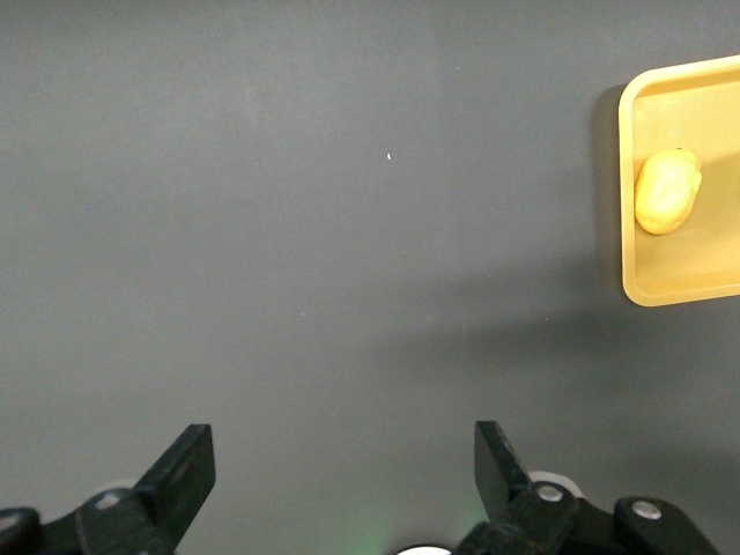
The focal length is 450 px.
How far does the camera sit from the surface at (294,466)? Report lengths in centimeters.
~63.1 centimeters

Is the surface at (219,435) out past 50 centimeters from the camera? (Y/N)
Y

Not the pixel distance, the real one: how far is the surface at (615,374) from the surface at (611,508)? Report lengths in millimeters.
~212 millimeters

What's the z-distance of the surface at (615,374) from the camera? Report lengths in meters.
~0.585 meters

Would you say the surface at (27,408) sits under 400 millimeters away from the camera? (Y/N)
N

